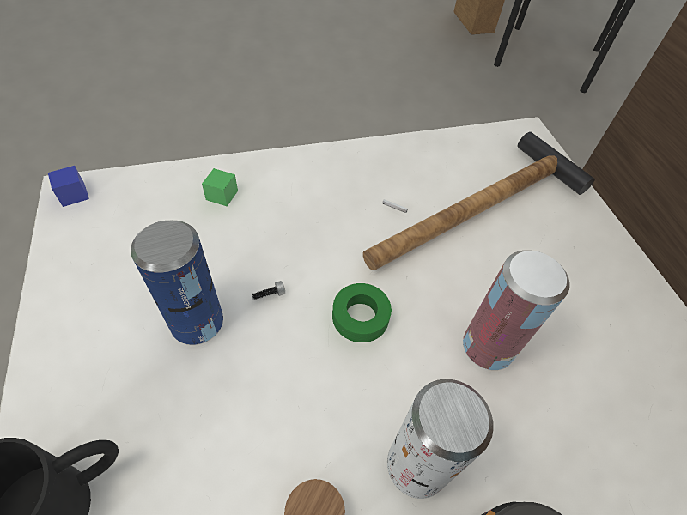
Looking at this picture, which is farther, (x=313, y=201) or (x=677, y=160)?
(x=677, y=160)

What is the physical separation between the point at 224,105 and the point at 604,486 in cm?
173.7

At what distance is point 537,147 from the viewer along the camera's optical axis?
63.9 cm

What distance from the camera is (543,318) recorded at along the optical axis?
1.236 feet

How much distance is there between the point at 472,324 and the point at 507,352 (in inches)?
1.58

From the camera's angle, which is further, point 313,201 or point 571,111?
point 571,111

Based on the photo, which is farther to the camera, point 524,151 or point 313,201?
point 524,151

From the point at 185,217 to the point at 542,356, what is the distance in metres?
0.430

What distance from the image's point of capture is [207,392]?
43.4 cm

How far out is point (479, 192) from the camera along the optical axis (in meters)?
0.578

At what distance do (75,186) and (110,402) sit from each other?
0.888 ft

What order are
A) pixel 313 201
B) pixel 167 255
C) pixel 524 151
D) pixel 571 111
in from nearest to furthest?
pixel 167 255, pixel 313 201, pixel 524 151, pixel 571 111

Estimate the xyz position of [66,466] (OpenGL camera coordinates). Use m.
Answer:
(-0.198, -0.150, -0.333)

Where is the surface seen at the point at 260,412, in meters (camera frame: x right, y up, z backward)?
(-0.076, -0.142, -0.426)

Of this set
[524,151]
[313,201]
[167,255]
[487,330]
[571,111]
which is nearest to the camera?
[167,255]

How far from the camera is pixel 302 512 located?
0.357 metres

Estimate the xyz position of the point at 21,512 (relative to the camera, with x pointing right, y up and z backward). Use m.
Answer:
(-0.254, -0.201, -0.365)

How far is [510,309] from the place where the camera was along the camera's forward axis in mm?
377

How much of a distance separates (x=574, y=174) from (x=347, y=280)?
13.37 inches

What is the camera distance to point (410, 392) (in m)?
0.444

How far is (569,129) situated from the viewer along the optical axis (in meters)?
1.815

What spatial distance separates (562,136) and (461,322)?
157.4 centimetres

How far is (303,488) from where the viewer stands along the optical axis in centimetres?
36.7
